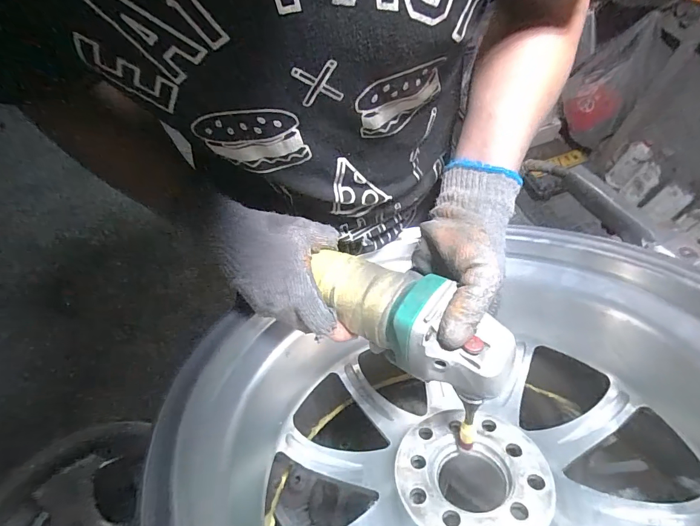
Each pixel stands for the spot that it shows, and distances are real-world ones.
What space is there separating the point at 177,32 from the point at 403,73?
0.142 meters

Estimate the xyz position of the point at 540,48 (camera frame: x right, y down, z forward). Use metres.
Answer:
(0.165, -0.186, 0.339)

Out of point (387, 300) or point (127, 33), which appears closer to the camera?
point (127, 33)

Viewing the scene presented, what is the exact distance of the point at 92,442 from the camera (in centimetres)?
75.2

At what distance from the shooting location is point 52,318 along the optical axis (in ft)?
4.074

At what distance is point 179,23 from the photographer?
0.216m

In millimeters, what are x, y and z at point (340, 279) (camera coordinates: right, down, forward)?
(-9, 14, 348)

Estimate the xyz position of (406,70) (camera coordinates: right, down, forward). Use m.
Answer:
(0.039, -0.131, 0.267)

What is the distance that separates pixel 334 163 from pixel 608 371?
358 mm

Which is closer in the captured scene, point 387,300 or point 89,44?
point 89,44

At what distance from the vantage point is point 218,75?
0.245 meters

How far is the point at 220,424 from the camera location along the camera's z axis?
338 mm

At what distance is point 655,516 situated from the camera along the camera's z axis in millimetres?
340

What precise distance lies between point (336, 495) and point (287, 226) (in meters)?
0.601

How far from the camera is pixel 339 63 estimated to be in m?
0.252

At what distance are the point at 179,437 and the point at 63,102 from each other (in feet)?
0.977

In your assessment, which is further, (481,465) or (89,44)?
(481,465)

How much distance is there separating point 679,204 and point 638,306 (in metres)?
1.178

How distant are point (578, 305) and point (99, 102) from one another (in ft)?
1.726

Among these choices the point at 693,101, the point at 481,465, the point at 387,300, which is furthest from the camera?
the point at 693,101

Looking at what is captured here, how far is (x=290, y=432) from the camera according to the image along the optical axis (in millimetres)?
432

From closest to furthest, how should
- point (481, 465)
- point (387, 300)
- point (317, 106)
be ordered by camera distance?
point (317, 106)
point (387, 300)
point (481, 465)

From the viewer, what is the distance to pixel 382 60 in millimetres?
254
